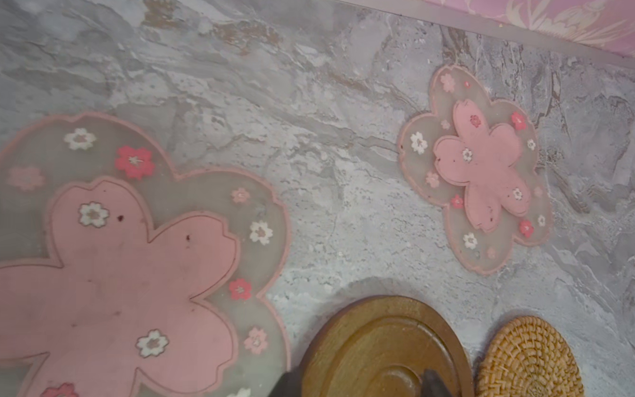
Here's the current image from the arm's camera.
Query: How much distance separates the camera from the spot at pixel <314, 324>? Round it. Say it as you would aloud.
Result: seventeen centimetres
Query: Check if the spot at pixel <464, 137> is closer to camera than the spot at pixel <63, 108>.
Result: nope
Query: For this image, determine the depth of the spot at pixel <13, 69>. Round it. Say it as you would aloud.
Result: sixteen centimetres
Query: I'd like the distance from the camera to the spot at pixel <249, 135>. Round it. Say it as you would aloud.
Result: eighteen centimetres
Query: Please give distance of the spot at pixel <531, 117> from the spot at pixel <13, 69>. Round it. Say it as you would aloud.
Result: thirty-five centimetres
